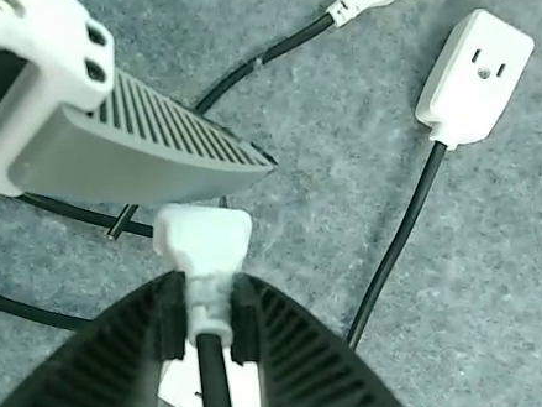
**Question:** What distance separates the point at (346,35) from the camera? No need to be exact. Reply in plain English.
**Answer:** That's 24 cm.

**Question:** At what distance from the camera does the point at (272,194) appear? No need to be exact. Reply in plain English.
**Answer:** Approximately 23 cm.

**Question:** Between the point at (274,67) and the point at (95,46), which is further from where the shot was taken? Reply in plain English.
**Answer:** It's the point at (274,67).

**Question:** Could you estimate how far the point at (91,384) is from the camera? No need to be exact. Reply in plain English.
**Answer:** 9 cm from the camera.

